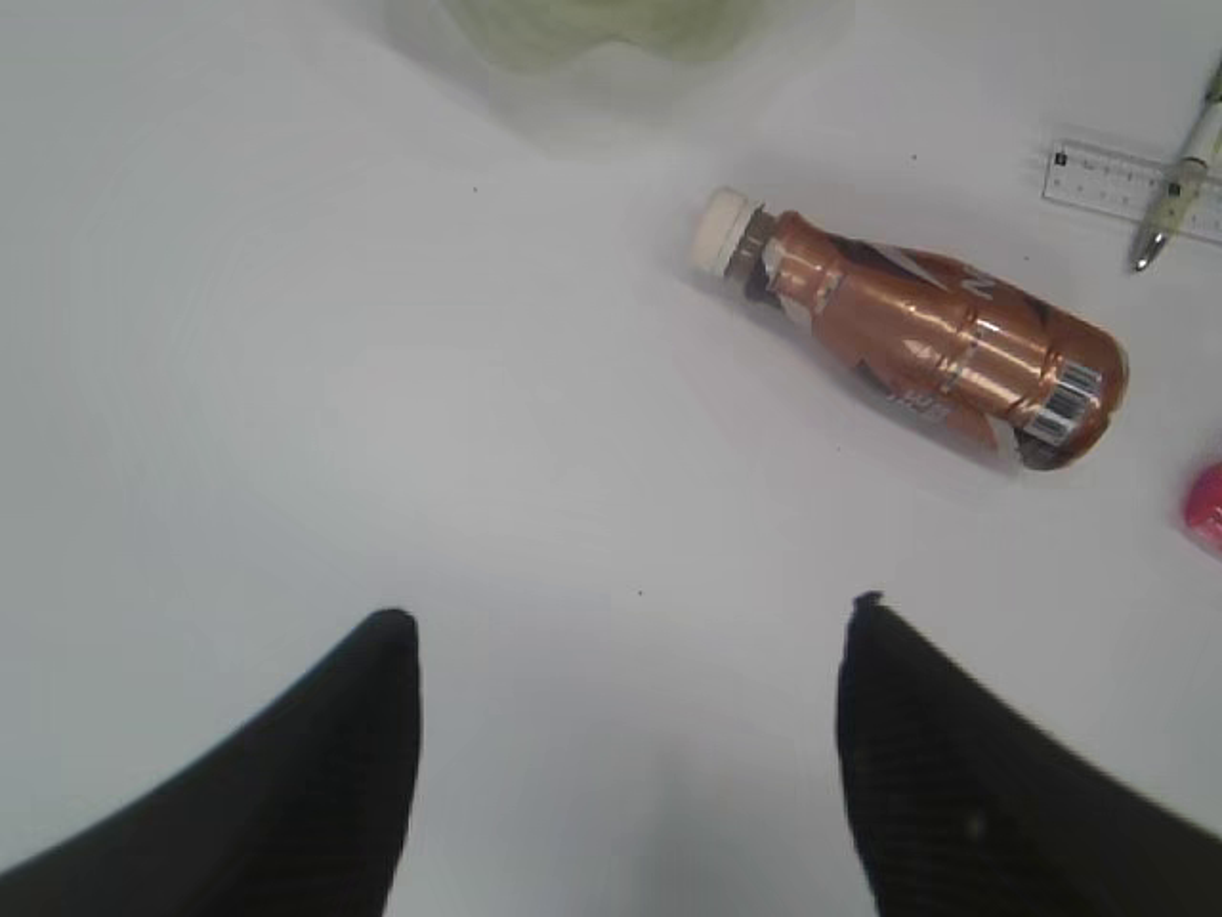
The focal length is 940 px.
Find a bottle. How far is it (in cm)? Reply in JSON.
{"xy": [957, 344], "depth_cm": 33.7}
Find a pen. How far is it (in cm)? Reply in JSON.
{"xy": [1203, 148], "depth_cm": 40.1}
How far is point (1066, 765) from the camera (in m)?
0.08
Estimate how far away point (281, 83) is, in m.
0.40
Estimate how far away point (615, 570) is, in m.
0.37
